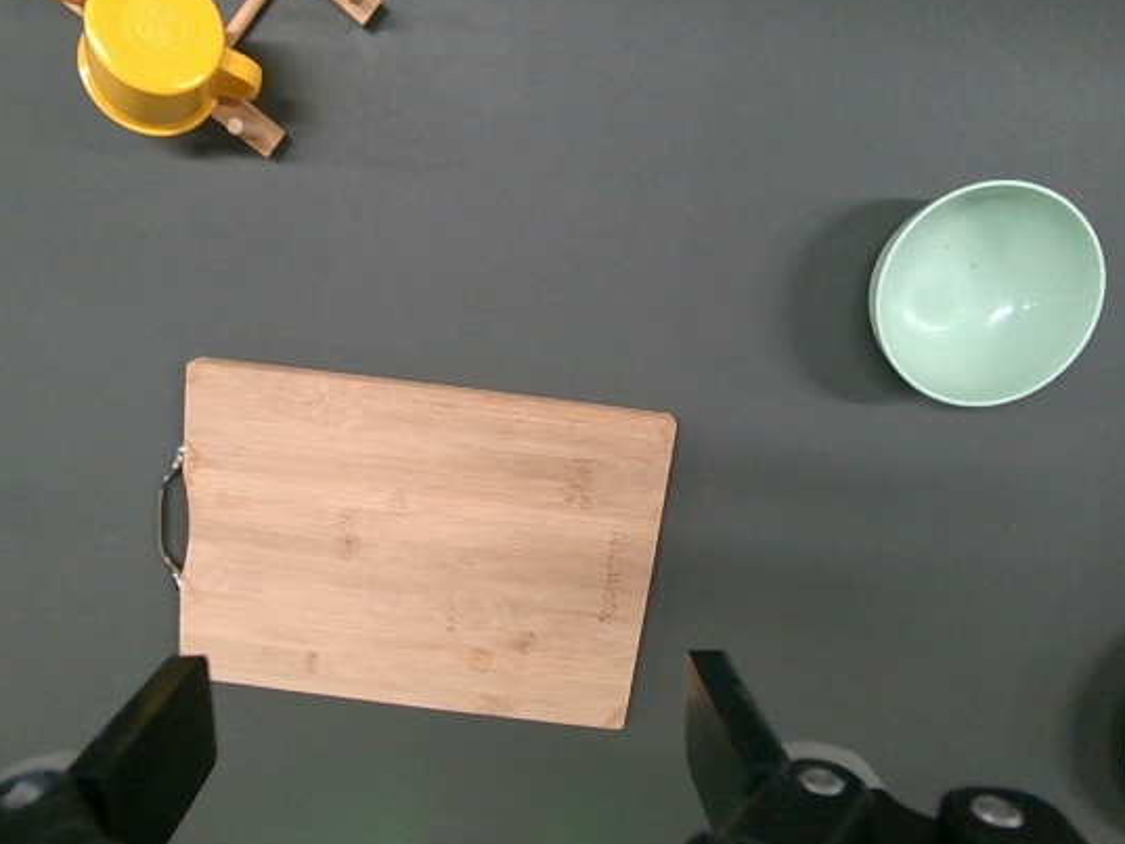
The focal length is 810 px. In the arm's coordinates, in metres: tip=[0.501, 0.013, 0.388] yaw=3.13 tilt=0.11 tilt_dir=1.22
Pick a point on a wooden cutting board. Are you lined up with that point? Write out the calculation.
Wooden cutting board: at (422, 543)
Going straight down, the gripper lands at: (509, 375)
Gap right in the image ~ -0.064 m
Gap up in the image ~ -0.116 m
Image right, in the arm's axes = (cos(yaw), sin(yaw)) = (cos(3.13), sin(3.13)) = (-1.000, 0.012)
Image up, in the arm's axes = (-sin(yaw), cos(yaw)) = (-0.012, -1.000)
Move = gap right * image right + gap up * image up = -0.064 * (-1.000, 0.012) + (-0.116) * (-0.012, -1.000) = (0.065, 0.115) m
New position = tip + move = (0.501, 0.013) + (0.065, 0.115) = (0.566, 0.128) m
Length of the move = sqrt(0.065**2 + 0.115**2) = 0.132 m
Lined up (within 0.02 m)? 0.132 >= 0.02, so no
